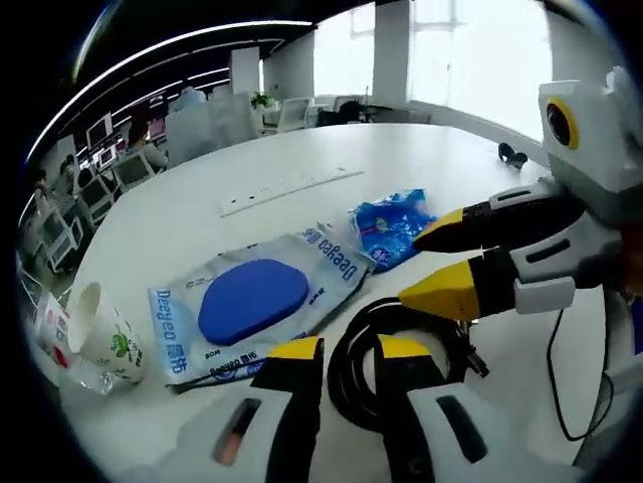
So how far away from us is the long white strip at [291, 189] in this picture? The long white strip at [291, 189] sits about 36.2 centimeters away.
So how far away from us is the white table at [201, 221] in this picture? The white table at [201, 221] sits about 29.4 centimeters away.
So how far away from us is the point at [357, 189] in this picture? The point at [357, 189] sits about 36.1 centimeters away.
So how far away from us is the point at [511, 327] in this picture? The point at [511, 327] sits about 15.5 centimeters away.
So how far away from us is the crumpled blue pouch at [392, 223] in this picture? The crumpled blue pouch at [392, 223] sits about 25.5 centimeters away.
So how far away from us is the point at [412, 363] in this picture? The point at [412, 363] sits about 7.9 centimeters away.
